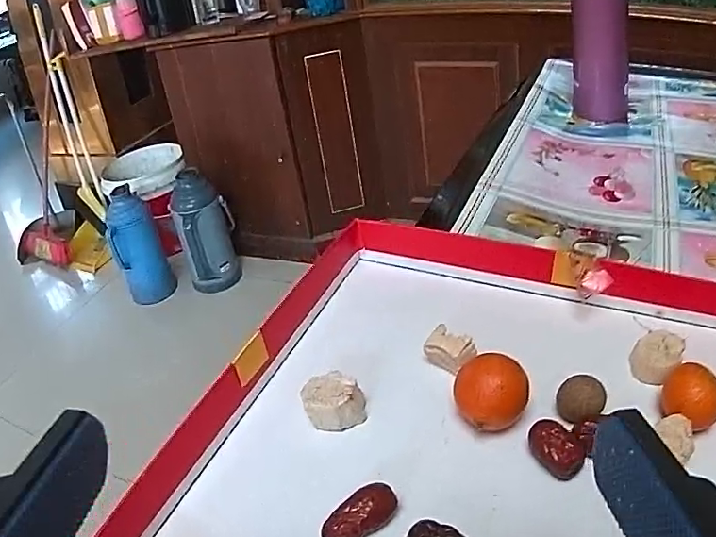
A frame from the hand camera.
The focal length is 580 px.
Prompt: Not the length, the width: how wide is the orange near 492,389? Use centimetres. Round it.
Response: 3 centimetres

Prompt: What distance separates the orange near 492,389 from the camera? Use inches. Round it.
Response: 9 inches

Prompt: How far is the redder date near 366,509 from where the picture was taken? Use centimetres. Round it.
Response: 21 centimetres

